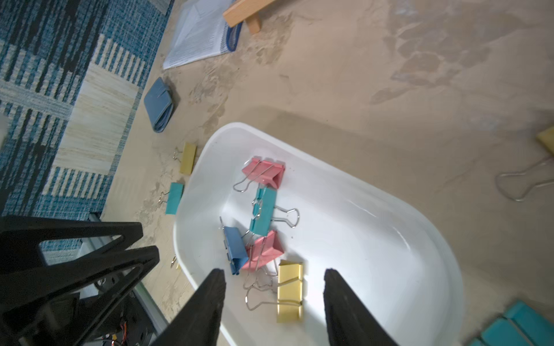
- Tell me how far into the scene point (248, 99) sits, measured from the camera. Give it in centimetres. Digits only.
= 30.4
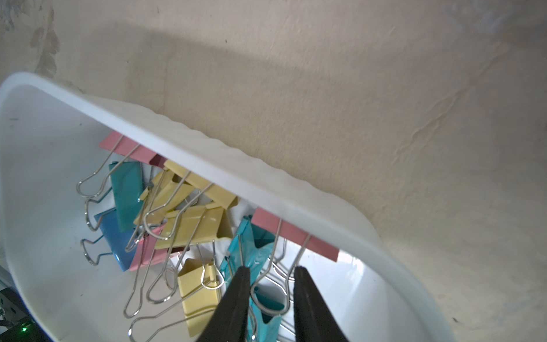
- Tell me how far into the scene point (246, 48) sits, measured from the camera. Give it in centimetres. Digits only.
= 12.1
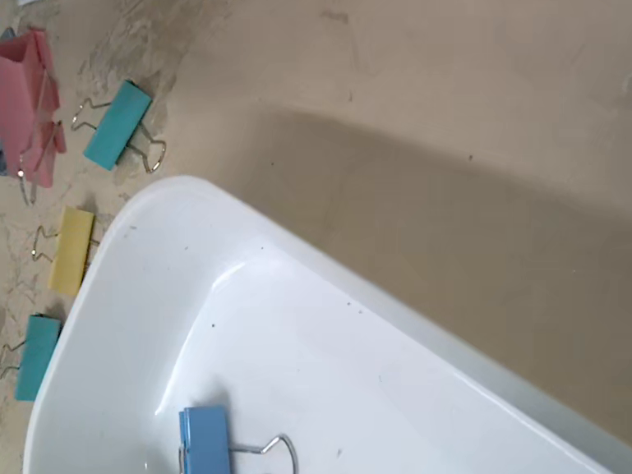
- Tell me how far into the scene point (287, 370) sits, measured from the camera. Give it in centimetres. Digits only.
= 23.9
